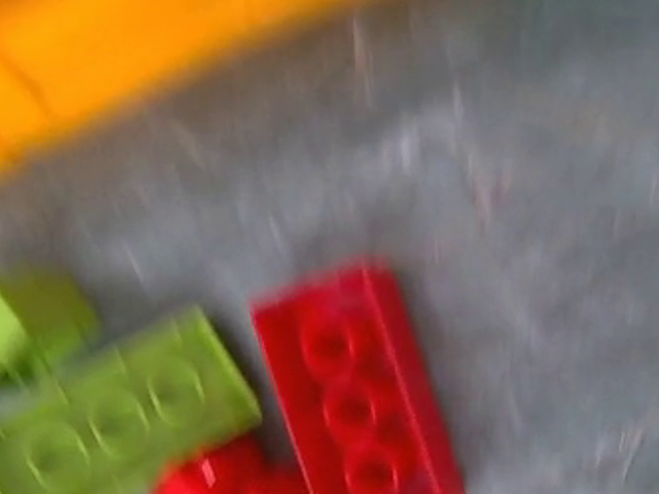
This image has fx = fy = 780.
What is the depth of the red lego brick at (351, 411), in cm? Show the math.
Real size ≈ 3.5 cm
Edges: (291, 431), (429, 386)
Apparent size = √((429 − 291)² + (431 − 386)²) = 145 px
Depth = focal length × real size / apparent size = 780 × 3.5 / 145 = 18.8 cm
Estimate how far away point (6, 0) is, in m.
0.190
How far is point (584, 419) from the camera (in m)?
0.189
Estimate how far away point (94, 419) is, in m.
0.190
